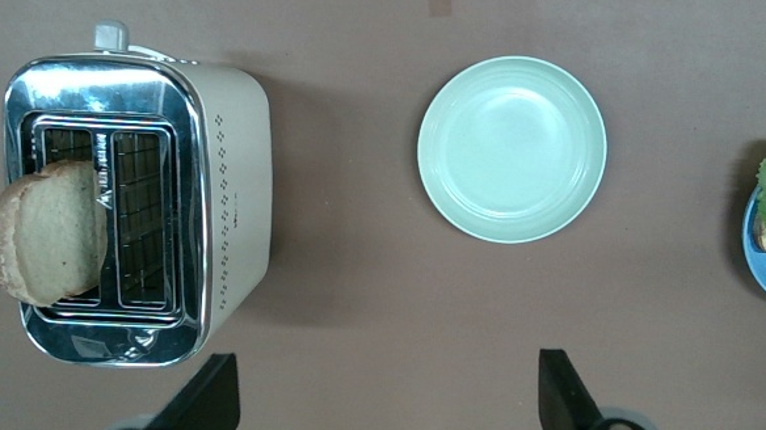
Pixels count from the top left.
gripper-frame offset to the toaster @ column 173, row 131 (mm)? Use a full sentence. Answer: My fingers reach the toaster @ column 173, row 131 once I move 175 millimeters left, 73 millimeters up and 218 millimeters forward.
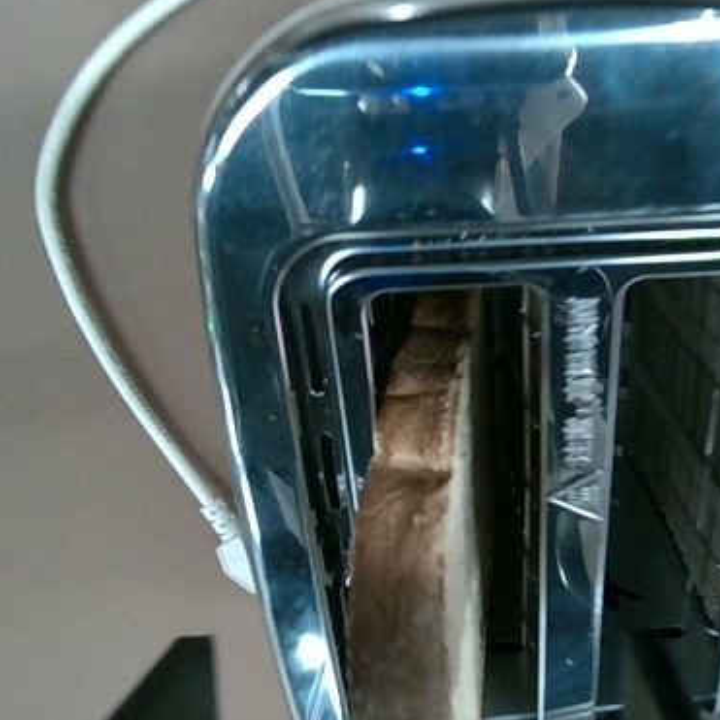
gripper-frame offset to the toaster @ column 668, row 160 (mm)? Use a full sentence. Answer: My fingers reach the toaster @ column 668, row 160 once I move 47 millimeters right, 103 millimeters up and 17 millimeters back.
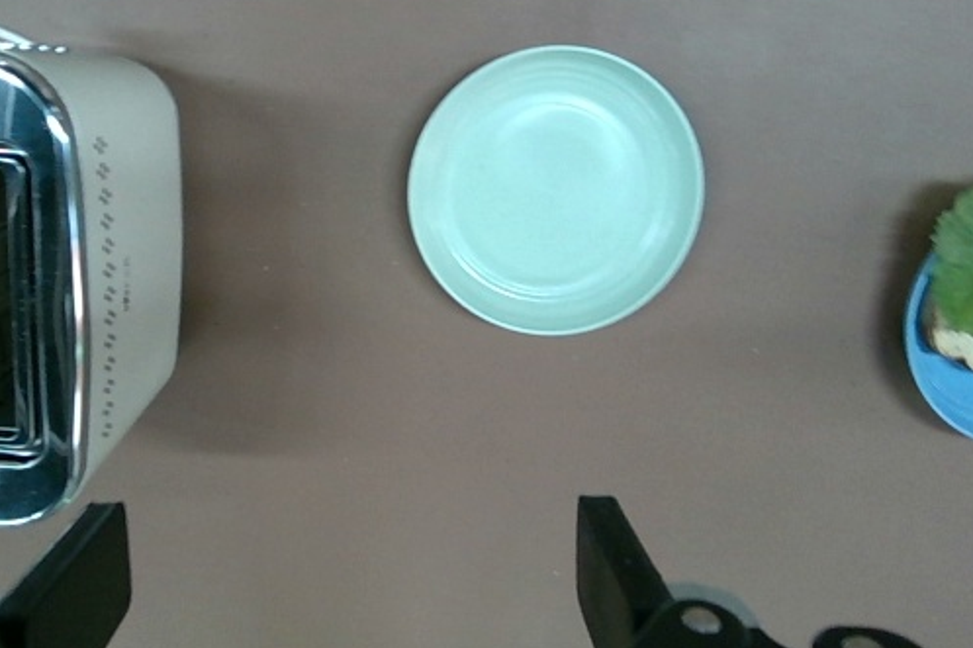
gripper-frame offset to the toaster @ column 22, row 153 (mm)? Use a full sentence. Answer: My fingers reach the toaster @ column 22, row 153 once I move 169 millimeters left, 81 millimeters up and 195 millimeters forward.
